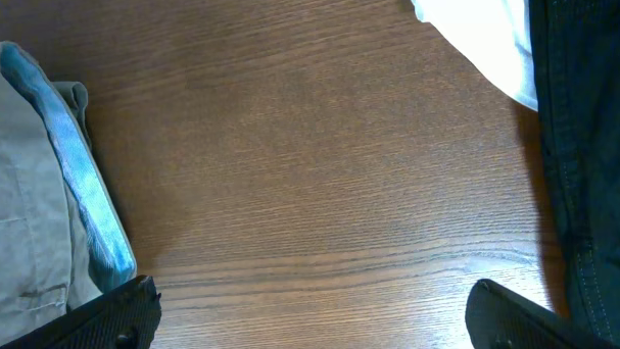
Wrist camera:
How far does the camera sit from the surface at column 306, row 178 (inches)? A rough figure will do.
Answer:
10 in.
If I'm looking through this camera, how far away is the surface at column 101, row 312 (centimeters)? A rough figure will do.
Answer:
7 cm.
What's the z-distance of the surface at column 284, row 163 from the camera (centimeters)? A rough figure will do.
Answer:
25 cm.
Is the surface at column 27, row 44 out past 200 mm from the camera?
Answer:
Yes.
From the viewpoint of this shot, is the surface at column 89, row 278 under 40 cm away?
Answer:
Yes.
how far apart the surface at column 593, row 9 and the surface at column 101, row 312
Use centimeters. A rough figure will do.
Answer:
30 cm.
